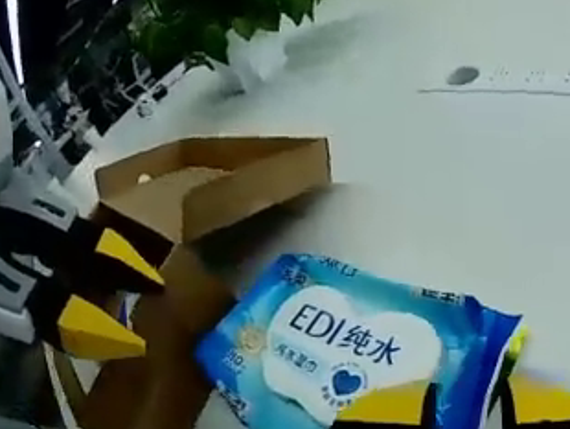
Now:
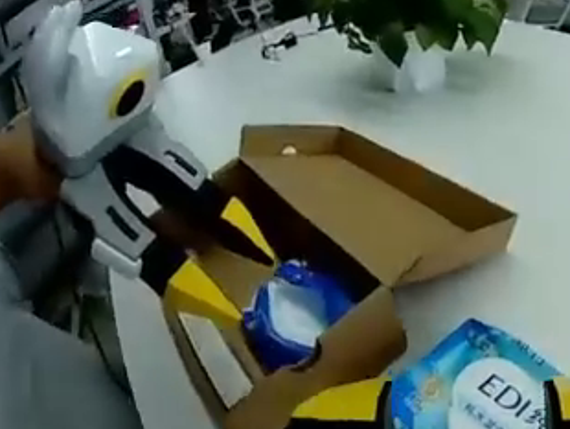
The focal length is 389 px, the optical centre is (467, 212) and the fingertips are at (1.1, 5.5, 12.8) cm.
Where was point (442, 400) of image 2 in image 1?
[259, 349]
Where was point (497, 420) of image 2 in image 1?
[308, 354]
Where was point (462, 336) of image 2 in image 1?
[276, 275]
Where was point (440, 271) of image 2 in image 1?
[242, 217]
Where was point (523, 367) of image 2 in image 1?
[336, 286]
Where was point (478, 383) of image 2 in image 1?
[290, 319]
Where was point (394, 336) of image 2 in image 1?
[215, 296]
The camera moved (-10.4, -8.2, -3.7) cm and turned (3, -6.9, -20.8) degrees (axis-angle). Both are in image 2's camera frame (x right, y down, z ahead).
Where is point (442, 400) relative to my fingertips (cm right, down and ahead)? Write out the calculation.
Same point in image 1: (259, 349)
Lens distortion: too large to triangulate
Depth: about 24.1 cm
Right of the camera: about -1.7 cm
Down from the camera: about 12.8 cm
Offset = (right, down, depth) - fingertips = (-1.7, 12.8, 24.1) - (1.1, 5.5, 12.8) = (-2.8, 7.3, 11.3) cm
Between the fingers? no
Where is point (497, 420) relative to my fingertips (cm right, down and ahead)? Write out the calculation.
Same point in image 1: (308, 354)
Lens distortion: too large to triangulate
Depth: about 22.6 cm
Right of the camera: about 2.0 cm
Down from the camera: about 13.6 cm
Offset = (right, down, depth) - fingertips = (2.0, 13.6, 22.6) - (1.1, 5.5, 12.8) = (0.9, 8.1, 9.8) cm
Between the fingers? no
